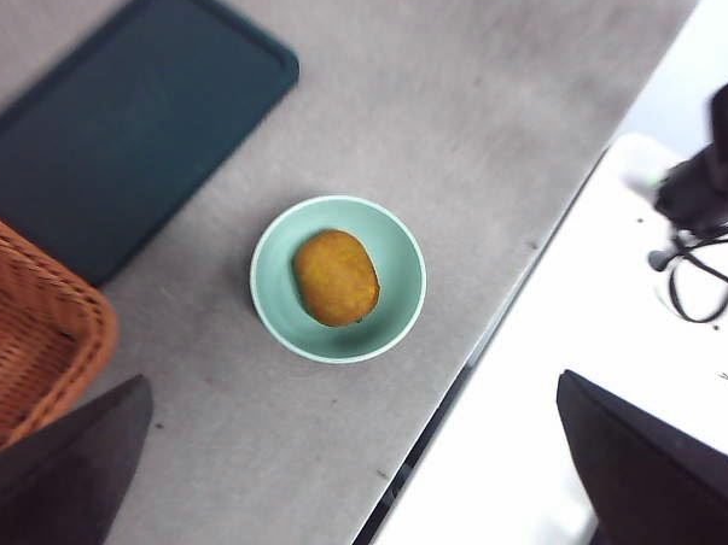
Can you see if the teal bowl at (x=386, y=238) is left of the fingertips? True or false?
Answer: false
If the gripper moves 5.2 in in the direction it points, is it still short of the brown wicker basket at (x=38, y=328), or not? True or false?
Answer: true
Tool tip moves 8.5 in along its heading. Still short of the teal bowl afterwards? True or false?
Answer: true
The brown wicker basket: left or right of the hand? Answer in a sentence.
Answer: The answer is left.
